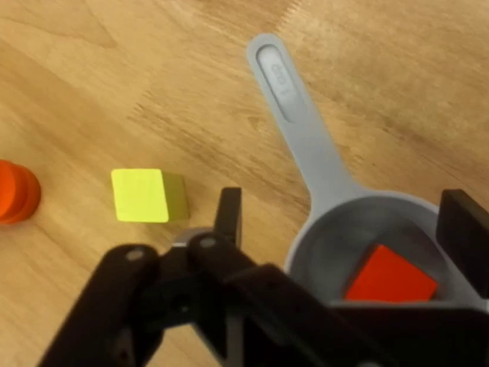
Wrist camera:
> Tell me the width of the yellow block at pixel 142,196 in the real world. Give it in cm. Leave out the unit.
2.8
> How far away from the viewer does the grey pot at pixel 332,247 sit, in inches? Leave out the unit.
9.3
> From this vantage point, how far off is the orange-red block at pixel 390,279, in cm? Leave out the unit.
20.3
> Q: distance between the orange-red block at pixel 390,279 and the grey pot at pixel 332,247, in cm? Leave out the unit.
4.1
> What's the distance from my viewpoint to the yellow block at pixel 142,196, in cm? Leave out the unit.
22.6
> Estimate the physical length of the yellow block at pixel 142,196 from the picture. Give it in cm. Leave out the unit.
4.1
